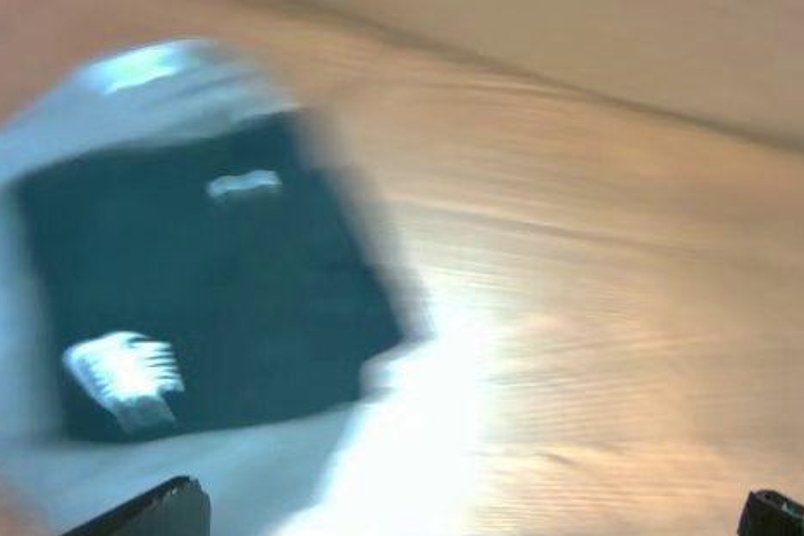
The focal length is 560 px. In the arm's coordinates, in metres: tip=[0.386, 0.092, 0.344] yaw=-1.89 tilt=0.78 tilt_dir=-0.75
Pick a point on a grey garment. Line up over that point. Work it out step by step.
Grey garment: pixel (259, 466)
Going straight down, the gripper lands at: (296, 461)
Gap right in the image ≈ -0.024 m
Gap up in the image ≈ -0.003 m
Image right, in the arm's axes = (cos(yaw), sin(yaw)) = (cos(-1.89), sin(-1.89)) = (-0.314, -0.949)
Image up, in the arm's axes = (-sin(yaw), cos(yaw)) = (0.949, -0.314)
Move = gap right · image right + gap up · image up = -0.024 · (-0.314, -0.949) + (-0.003) · (0.949, -0.314) = (0.005, 0.024) m
New position = tip + move = (0.386, 0.092) + (0.005, 0.024) = (0.391, 0.116) m
Length of the move = √(0.005² + 0.024²) = 0.025 m
Lined up to begin with (within 0.02 m)? 0.025 ≥ 0.02, so no
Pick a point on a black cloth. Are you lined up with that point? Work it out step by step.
Black cloth: pixel (236, 276)
Going straight down, the gripper lands at: (296, 461)
Gap right in the image ≈ -0.047 m
Gap up in the image ≈ 0.099 m
Image right, in the arm's axes = (cos(yaw), sin(yaw)) = (cos(-1.89), sin(-1.89)) = (-0.314, -0.949)
Image up, in the arm's axes = (-sin(yaw), cos(yaw)) = (0.949, -0.314)
Move = gap right · image right + gap up · image up = -0.047 · (-0.314, -0.949) + 0.099 · (0.949, -0.314) = (0.109, 0.014) m
New position = tip + move = (0.386, 0.092) + (0.109, 0.014) = (0.495, 0.106) m
Length of the move = √(0.109² + 0.014²) = 0.110 m
Lined up (within 0.02 m)? 0.110 ≥ 0.02, so no
